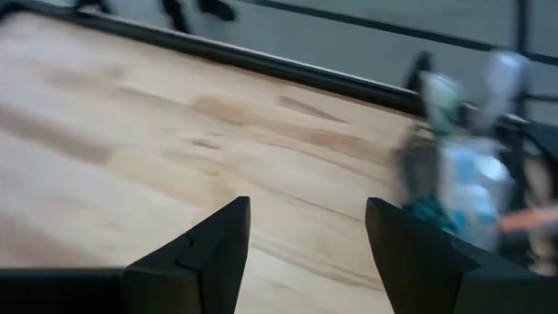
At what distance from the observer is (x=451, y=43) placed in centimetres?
169.4

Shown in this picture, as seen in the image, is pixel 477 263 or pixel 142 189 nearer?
pixel 477 263

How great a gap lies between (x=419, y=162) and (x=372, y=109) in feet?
0.529

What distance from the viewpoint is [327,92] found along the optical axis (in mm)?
437

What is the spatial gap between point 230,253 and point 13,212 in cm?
41.5

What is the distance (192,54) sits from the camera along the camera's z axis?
0.485 metres

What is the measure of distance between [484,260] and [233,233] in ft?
0.193

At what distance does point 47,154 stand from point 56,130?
0.040 meters

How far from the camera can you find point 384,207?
9.3 cm

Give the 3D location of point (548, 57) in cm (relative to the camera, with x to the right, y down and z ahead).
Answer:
(147.0, -54.3, 161.5)

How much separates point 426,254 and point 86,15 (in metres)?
0.654

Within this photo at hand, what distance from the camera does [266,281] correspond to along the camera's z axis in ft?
1.010

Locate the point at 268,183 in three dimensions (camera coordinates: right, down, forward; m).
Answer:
(-0.013, 0.032, 0.366)

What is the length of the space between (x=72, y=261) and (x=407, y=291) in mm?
367

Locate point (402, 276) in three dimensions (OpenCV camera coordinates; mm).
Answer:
(33, 32, 80)

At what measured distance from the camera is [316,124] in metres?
0.408

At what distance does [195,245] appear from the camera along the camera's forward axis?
6.9 centimetres

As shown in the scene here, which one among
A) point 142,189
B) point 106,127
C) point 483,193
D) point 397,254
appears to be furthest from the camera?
point 106,127

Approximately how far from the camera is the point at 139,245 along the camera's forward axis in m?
0.331

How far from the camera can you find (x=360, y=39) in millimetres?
1735

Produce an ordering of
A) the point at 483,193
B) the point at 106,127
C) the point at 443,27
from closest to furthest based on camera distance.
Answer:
1. the point at 483,193
2. the point at 106,127
3. the point at 443,27

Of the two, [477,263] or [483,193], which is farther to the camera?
[483,193]
